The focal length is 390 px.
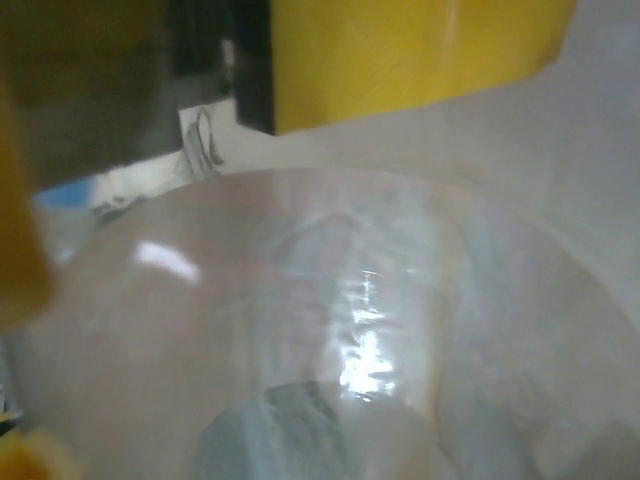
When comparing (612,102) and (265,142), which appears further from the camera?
(265,142)

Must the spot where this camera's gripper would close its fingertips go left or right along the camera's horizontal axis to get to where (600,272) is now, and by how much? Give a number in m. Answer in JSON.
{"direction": "right", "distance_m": 0.126}

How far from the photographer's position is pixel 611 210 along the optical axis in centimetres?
17.5

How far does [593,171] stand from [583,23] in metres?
0.08

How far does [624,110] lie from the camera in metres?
0.18

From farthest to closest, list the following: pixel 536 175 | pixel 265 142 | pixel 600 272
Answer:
pixel 265 142
pixel 536 175
pixel 600 272

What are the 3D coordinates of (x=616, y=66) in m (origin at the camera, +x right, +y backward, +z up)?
(0.139, -0.181, 0.081)

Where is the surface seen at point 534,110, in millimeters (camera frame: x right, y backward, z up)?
(116, -208, 69)

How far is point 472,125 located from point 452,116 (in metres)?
0.02

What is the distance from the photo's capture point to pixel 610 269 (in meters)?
0.17

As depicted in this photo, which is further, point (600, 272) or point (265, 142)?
point (265, 142)

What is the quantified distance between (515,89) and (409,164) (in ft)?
0.26

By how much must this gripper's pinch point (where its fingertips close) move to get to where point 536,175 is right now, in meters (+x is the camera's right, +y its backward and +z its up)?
(0.113, -0.110, 0.067)

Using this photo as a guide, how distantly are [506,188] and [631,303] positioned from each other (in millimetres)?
80

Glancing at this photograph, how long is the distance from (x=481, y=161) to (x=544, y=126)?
1.45 inches

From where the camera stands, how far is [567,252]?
18.7 centimetres

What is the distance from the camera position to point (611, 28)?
0.606 ft

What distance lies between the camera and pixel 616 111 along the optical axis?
0.586 feet

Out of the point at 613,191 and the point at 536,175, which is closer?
the point at 613,191

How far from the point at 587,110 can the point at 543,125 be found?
0.02m

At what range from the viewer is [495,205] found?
8.61 inches

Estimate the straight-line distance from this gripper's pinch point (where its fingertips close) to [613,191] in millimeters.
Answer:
165

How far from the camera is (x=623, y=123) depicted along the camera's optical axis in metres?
0.18

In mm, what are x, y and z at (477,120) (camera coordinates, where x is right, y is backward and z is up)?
(96, -235, 72)

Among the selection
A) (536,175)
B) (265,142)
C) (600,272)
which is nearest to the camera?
(600,272)

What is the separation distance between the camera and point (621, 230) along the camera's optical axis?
6.74 inches
